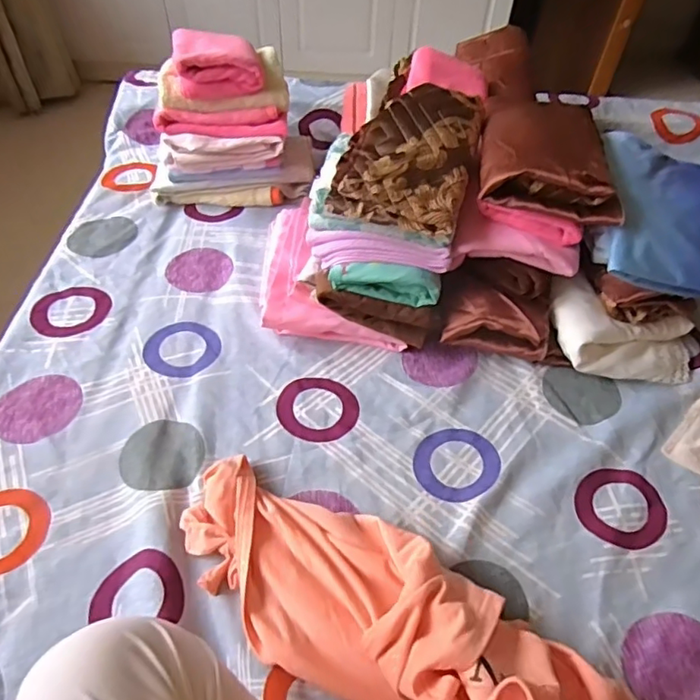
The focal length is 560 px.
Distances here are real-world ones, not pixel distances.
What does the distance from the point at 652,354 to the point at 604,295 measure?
3.74 inches

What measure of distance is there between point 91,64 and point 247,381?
1.613m

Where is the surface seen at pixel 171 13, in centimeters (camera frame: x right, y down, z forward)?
(-52.6, -99.1, 164.4)

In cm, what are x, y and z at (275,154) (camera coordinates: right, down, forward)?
(-10.8, -28.3, 80.9)

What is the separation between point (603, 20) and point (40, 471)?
5.965 ft

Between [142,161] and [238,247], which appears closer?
[238,247]

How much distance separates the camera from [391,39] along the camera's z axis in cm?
169.6

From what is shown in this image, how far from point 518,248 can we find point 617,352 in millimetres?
180

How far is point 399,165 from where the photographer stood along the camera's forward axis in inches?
24.27

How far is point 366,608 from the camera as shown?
0.497 meters

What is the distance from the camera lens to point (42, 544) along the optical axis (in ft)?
1.781

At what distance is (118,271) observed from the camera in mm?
787

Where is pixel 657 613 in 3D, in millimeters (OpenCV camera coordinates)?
(286, 245, 518)

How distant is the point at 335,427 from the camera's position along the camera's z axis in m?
0.640

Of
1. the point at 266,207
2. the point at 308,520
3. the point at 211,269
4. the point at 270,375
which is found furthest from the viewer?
the point at 266,207

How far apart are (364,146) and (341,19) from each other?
1266 millimetres

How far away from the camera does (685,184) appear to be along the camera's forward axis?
65.4cm

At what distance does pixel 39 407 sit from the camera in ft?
2.103

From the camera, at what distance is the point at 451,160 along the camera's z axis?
25.02 inches

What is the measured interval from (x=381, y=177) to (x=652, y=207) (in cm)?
29.8

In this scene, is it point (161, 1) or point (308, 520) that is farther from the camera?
point (161, 1)

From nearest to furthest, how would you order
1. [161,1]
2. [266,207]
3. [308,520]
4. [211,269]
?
1. [308,520]
2. [211,269]
3. [266,207]
4. [161,1]

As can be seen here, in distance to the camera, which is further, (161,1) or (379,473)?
(161,1)
